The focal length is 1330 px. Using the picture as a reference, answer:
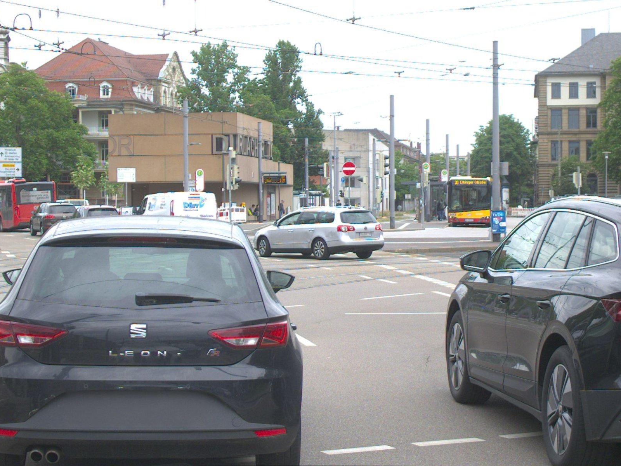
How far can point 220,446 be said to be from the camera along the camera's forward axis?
6.27 m

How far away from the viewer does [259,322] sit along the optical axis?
6.42 meters

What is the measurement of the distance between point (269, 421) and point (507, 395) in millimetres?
3046

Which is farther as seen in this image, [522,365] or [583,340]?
[522,365]

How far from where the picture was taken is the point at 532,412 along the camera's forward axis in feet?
28.1

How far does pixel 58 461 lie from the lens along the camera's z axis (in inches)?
245

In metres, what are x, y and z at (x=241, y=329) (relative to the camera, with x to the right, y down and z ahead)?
(-0.33, 0.46, 6.36)

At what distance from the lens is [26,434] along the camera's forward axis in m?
6.24

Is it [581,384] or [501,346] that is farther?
[501,346]

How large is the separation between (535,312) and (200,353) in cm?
285

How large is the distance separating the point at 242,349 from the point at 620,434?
197 cm

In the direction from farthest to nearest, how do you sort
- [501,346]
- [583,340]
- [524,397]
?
[501,346] → [524,397] → [583,340]

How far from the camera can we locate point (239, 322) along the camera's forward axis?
6379 mm

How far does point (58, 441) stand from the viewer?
6222mm

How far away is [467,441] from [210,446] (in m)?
3.11

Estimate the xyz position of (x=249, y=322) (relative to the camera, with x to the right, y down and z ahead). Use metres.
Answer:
(-0.30, 0.43, 6.40)

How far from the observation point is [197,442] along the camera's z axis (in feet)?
20.5

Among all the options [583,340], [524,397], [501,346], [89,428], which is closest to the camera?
[89,428]

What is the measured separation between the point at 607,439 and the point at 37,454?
9.64 ft

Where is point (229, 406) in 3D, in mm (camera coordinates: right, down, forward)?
(-379, 810, 6255)

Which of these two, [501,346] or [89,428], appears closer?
[89,428]

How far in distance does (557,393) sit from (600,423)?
0.62 m

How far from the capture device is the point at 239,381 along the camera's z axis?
20.8 ft
